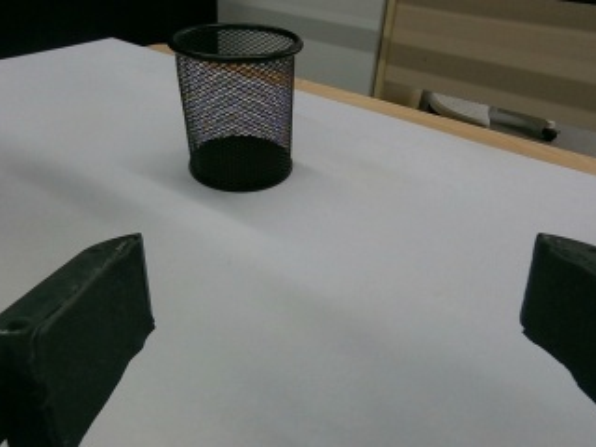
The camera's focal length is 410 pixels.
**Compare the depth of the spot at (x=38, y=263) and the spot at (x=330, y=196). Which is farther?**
spot at (x=330, y=196)

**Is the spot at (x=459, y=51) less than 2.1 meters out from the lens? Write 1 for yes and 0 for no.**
1

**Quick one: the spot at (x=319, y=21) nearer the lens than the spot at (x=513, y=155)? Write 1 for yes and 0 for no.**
0

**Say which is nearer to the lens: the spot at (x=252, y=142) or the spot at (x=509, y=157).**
spot at (x=252, y=142)

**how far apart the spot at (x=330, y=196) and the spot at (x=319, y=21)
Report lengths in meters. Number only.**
1.396

